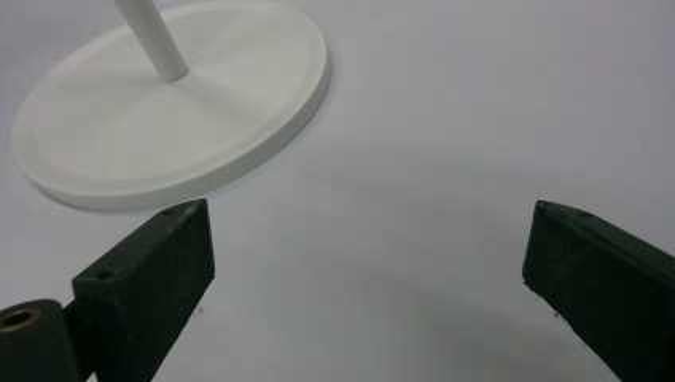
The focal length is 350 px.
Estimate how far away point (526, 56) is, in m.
0.210
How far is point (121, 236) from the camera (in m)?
0.162
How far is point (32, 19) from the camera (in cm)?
34.4
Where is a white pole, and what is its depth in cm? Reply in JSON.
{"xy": [167, 64], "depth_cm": 21.7}
